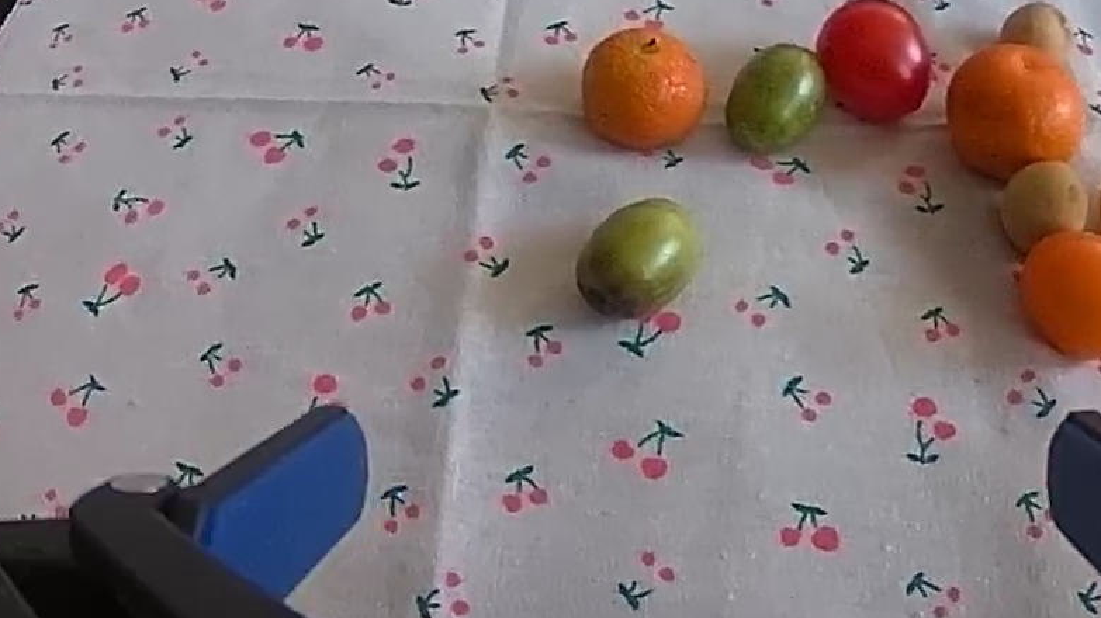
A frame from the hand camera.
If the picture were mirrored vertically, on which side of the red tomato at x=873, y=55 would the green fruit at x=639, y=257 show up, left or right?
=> left
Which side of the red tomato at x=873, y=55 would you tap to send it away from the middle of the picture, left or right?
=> left
